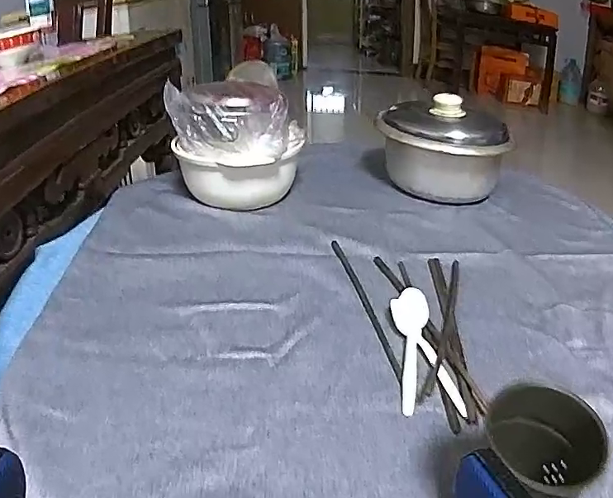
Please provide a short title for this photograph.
Utensils and cookware on grey cloth
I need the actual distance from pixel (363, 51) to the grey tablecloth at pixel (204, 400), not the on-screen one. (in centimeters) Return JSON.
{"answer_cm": 512.2}
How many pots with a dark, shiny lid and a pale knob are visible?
There is one such pot.
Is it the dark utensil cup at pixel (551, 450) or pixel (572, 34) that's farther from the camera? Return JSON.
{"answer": "pixel (572, 34)"}
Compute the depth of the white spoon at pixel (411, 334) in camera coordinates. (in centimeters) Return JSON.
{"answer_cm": 48.1}
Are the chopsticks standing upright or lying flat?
The chopsticks are lying flat on the cloth.
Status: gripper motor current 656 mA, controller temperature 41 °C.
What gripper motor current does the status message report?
656 mA
